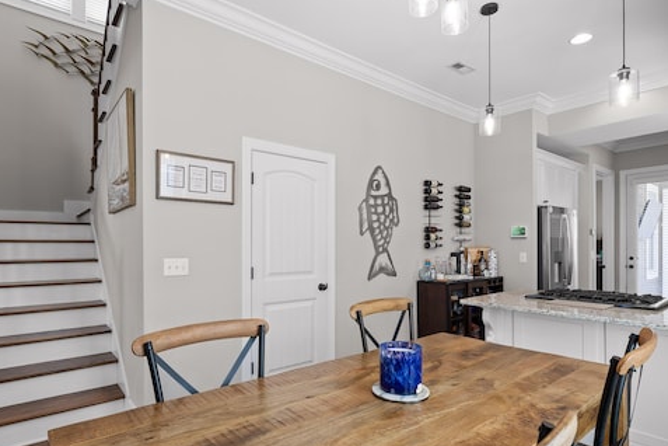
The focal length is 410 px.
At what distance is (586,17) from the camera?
9.78ft

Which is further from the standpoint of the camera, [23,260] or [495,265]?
[495,265]

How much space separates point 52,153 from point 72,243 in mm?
2112

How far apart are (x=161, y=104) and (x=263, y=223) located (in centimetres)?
102

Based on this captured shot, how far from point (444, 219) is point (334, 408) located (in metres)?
3.64

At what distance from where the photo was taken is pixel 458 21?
61.4 inches

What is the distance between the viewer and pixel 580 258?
518cm

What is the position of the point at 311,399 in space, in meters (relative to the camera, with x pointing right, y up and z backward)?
(-0.07, -0.52, -1.19)

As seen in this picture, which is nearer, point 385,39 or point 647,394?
point 647,394

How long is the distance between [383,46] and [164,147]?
192 cm

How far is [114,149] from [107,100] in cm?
72

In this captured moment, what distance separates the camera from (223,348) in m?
2.74

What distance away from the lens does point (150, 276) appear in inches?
96.3

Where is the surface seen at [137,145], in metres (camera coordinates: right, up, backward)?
(-1.21, 0.47, -2.56)

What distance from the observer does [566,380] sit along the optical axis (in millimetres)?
1382

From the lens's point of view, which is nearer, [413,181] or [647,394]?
[647,394]

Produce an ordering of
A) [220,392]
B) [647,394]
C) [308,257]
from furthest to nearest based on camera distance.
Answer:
1. [308,257]
2. [647,394]
3. [220,392]

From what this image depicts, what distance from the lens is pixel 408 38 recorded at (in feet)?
10.8

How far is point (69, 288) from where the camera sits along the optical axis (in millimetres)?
3385

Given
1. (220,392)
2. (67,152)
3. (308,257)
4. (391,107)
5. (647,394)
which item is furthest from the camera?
(67,152)

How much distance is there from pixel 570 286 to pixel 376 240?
8.88 ft

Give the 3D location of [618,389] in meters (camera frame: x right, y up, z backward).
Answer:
(0.75, -0.44, -1.08)

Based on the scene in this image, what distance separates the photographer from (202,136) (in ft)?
8.94
